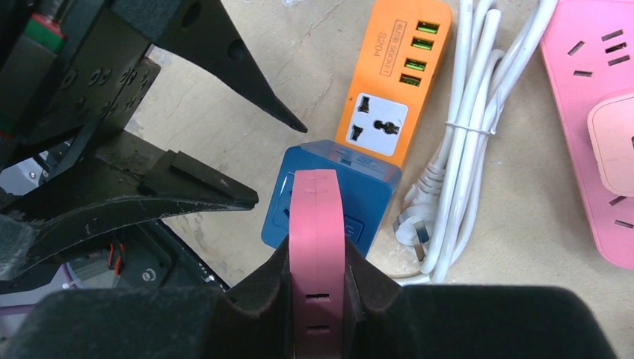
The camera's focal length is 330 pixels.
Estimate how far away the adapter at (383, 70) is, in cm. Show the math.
Real size ~ 4.9 cm
Opposite edges: (357, 61), (429, 87)
Size in pixels = sqrt((429 - 357)**2 + (87 - 61)**2) = 77 px
Distance from the camera = focal length * real size / size in pixels = 330 * 4.9 / 77 = 21.0 cm
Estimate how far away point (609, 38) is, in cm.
15.8
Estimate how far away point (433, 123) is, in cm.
22.8
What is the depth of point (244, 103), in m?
0.278
